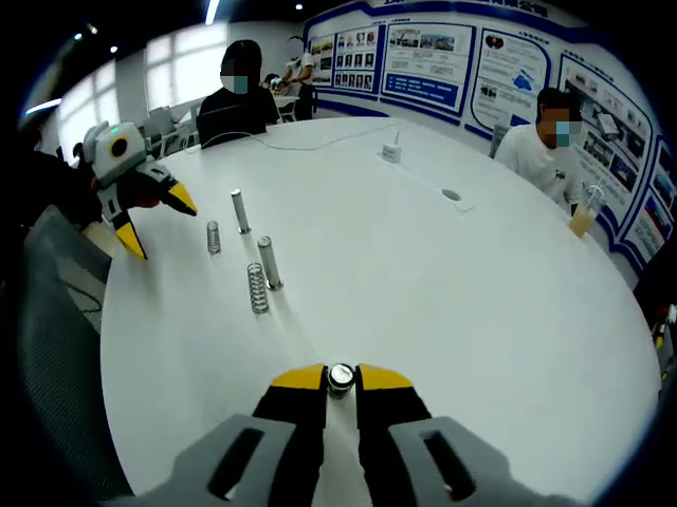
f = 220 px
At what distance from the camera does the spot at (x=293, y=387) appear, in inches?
3.0

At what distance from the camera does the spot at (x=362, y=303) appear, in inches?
8.0

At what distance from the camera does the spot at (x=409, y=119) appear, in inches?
83.8

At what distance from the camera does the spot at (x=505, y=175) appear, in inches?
22.0

